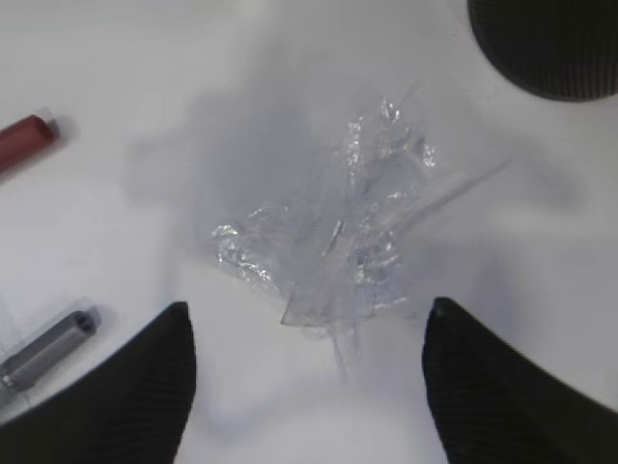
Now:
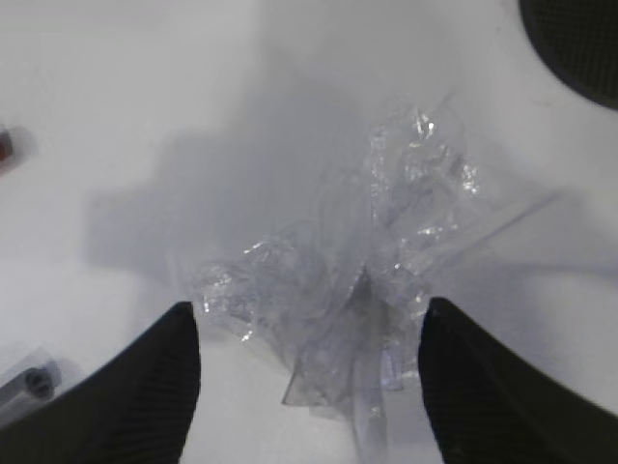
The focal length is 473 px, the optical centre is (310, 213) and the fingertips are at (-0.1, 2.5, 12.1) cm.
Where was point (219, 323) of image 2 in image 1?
[230, 270]
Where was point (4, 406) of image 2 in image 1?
[56, 340]
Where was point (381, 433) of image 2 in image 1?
[357, 347]
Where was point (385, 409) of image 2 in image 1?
[360, 330]
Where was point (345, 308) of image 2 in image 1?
[327, 255]
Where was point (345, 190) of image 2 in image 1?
[328, 162]
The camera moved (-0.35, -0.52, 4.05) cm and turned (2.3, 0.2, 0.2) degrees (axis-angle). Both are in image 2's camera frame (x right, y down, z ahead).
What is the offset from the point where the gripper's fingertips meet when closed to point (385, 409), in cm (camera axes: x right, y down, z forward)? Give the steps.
In image 1: (360, 330)
Lens distortion: small
With the camera's turn undone = (360, 330) rotated by (-2.3, -0.2, -0.2) degrees = (359, 350)
Parallax in y = 350 - 409 = -59 px
Pixels from centre = 350 - 213 = 137 px
Depth = (focal length × move down - pixels from centre × move ahead) / parallax = (473 × (-0.52) - 137 × 4.05) / (-59) = (-245.96 - 554.85) / (-59) = -800.81 / (-59) = 13.6 cm
Right of the camera = (x - centre x) × depth / focal length = (385 - 310) × 13.6 / 473 = 2.2 cm
Down from the camera = (y - centre y) × depth / focal length = (409 - 213) × 13.6 / 473 = 5.6 cm
Offset = (right, down, depth) - fingertips = (2.2, 5.6, 13.6) - (-0.1, 2.5, 12.1) = (2.3, 3.1, 1.5) cm
Is that point where the fingertips would close? no
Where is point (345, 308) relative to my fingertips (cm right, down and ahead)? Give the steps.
In image 1: (327, 255)
Lens distortion: small
With the camera's turn undone = (327, 255) rotated by (-2.3, -0.2, -0.2) degrees = (326, 274)
Parallax in y = 274 - 308 = -34 px
Pixels from centre = 274 - 213 = 61 px
Depth = (focal length × move down - pixels from centre × move ahead) / parallax = (473 × (-0.52) - 61 × 4.05) / (-34) = (-245.96 - 247.05) / (-34) = -493.01 / (-34) = 14.5 cm
Right of the camera = (x - centre x) × depth / focal length = (345 - 310) × 14.5 / 473 = 1.1 cm
Down from the camera = (y - centre y) × depth / focal length = (308 - 213) × 14.5 / 473 = 2.9 cm
Offset = (right, down, depth) - fingertips = (1.1, 2.9, 14.5) - (-0.1, 2.5, 12.1) = (1.2, 0.4, 2.4) cm
Is that point where the fingertips would close? no
